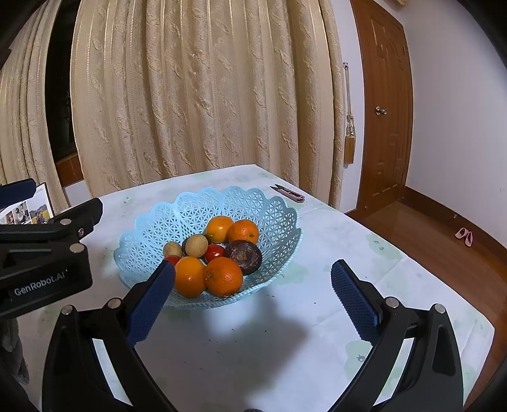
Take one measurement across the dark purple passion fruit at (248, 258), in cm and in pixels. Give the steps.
Physical size: about 4.1 cm
Edges: (231, 241), (258, 268)
Size in the image = sqrt((258 - 231)^2 + (268 - 241)^2) = 38 px
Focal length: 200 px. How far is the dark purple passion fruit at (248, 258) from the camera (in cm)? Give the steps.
Distance from the camera = focal length * physical size / size in the image = 200 * 4.1 / 38 = 21.6 cm
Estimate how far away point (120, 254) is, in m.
0.172
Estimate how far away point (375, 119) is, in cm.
113.2
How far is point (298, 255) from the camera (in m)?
0.232
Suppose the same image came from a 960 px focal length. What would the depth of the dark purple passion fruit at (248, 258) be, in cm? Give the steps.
Distance from the camera = focal length * physical size / size in the image = 960 * 4.1 / 38 = 103.6 cm
